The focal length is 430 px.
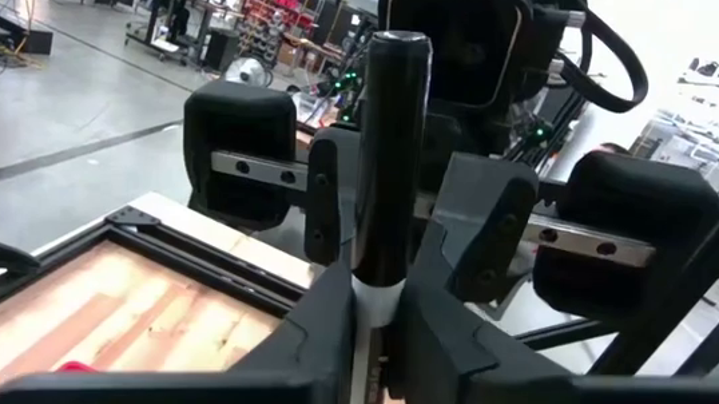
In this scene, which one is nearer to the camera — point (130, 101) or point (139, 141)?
point (139, 141)

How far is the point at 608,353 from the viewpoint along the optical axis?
591 millimetres

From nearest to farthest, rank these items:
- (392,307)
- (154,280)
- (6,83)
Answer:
(392,307)
(154,280)
(6,83)

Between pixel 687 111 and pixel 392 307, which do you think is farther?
pixel 687 111

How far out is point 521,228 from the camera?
146 millimetres

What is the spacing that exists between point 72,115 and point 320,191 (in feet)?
11.26

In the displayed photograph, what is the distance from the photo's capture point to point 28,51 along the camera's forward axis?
11.345ft

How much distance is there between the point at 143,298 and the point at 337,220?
0.48 m

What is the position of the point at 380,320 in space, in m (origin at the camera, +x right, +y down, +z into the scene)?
(0.004, 0.025, 0.090)

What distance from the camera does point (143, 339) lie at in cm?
48.2

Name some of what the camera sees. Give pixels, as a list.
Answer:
- white band (376,301)

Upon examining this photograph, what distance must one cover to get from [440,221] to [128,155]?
3007 millimetres

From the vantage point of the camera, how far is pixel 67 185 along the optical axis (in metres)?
2.15

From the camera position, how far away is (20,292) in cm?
46.3

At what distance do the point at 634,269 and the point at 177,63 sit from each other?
5.73 metres

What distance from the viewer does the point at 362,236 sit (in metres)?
0.08

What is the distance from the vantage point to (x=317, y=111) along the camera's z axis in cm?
188.8

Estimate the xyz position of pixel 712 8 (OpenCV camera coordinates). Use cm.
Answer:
(314.1, -171.7, 402.7)
